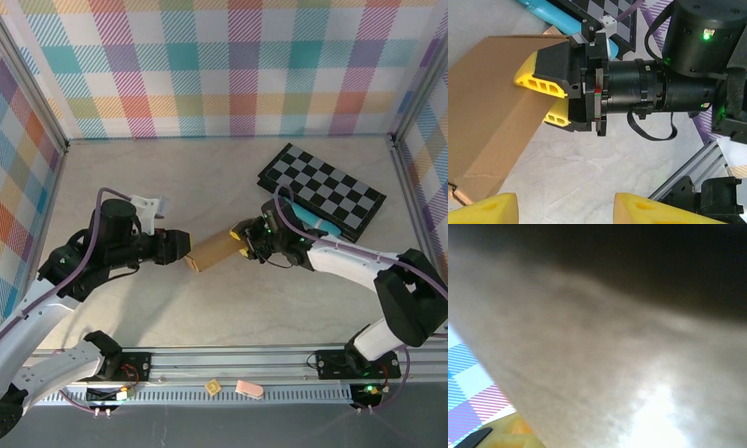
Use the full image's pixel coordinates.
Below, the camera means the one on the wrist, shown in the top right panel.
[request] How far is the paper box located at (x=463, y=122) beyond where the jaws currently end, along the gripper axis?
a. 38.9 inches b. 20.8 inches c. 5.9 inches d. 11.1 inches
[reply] c
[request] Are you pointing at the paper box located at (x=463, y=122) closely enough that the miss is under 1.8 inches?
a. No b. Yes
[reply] a
